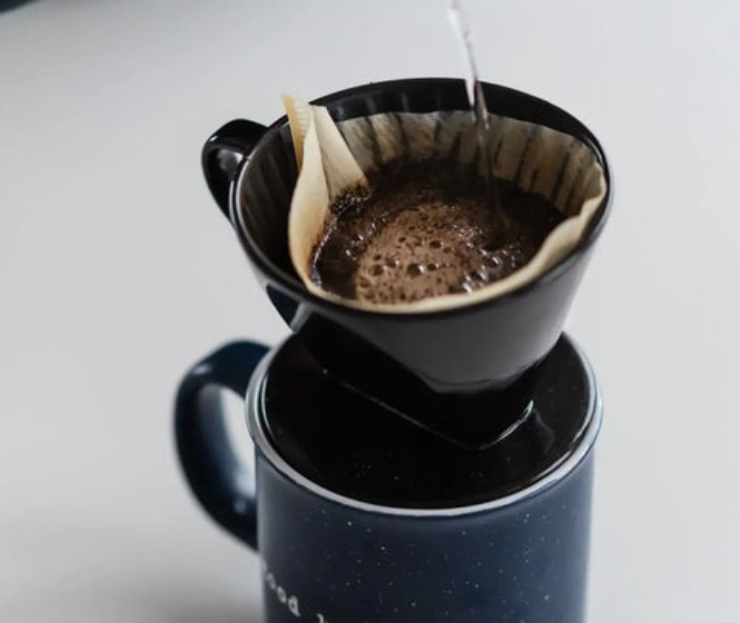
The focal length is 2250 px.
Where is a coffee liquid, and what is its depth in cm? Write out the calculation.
Location: (429, 236)
Endpoints: (315, 255), (558, 212)
Apparent size = √((558 − 315)² + (255 − 212)²) = 247 px
True size ≈ 7.3 cm
Depth = focal length × true size / apparent size = 2250 × 7.3 / 247 = 66.5 cm
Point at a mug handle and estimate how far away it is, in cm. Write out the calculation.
Location: (215, 441)
Endpoints: (211, 353), (227, 531)
Apparent size = √((227 − 211)² + (531 − 353)²) = 179 px
True size ≈ 6.2 cm
Depth = focal length × true size / apparent size = 2250 × 6.2 / 179 = 77.9 cm
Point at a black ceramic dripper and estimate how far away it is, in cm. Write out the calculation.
Location: (404, 347)
Endpoints: (232, 122), (534, 406)
Apparent size = √((534 − 232)² + (406 − 122)²) = 415 px
True size ≈ 11.8 cm
Depth = focal length × true size / apparent size = 2250 × 11.8 / 415 = 64.0 cm
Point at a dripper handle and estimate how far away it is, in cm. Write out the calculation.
Location: (228, 156)
Endpoints: (213, 198), (244, 119)
Apparent size = √((244 − 213)² + (198 − 119)²) = 85 px
True size ≈ 2.5 cm
Depth = focal length × true size / apparent size = 2250 × 2.5 / 85 = 66.2 cm
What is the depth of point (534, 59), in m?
1.057
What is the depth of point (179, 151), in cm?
100.9
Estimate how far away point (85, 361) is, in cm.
89.4
